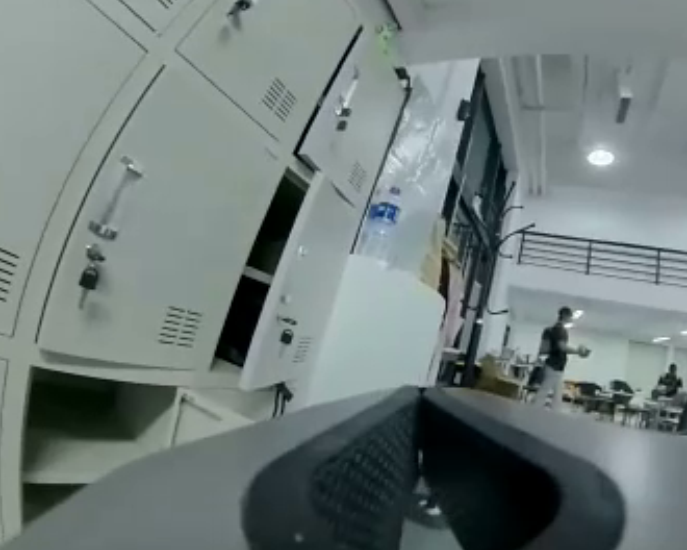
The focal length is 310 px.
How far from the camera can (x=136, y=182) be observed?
0.408m

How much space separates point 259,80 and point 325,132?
0.184 m

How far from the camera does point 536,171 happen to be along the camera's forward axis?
544.4cm

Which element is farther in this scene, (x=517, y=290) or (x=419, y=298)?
(x=517, y=290)

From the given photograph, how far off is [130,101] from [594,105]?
5.524 metres

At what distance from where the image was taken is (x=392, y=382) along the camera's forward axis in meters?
0.927

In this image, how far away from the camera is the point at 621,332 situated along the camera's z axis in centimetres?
447.2

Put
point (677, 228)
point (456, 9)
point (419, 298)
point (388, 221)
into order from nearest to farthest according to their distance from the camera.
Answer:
point (388, 221) < point (419, 298) < point (456, 9) < point (677, 228)

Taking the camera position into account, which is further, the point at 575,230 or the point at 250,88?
the point at 575,230

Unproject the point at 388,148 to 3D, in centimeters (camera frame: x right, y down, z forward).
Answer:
(12.5, -37.4, 88.2)

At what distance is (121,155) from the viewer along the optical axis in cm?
38.4

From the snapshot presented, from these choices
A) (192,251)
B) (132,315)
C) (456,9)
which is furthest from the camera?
(456,9)

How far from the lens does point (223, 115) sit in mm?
485

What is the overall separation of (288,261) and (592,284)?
6.027 m

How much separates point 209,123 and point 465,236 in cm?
410.0

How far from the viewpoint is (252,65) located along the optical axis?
49.7cm

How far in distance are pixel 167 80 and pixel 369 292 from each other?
607mm

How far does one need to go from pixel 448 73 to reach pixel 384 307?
87.91 inches

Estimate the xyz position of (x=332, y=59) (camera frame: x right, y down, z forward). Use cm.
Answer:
(-4.3, -48.7, 62.8)

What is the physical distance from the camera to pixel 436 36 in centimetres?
138.0

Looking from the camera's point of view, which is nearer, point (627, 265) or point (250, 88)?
point (250, 88)

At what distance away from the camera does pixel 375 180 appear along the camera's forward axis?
86.2 cm

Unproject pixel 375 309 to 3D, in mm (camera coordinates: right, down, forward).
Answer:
(79, 87, 786)
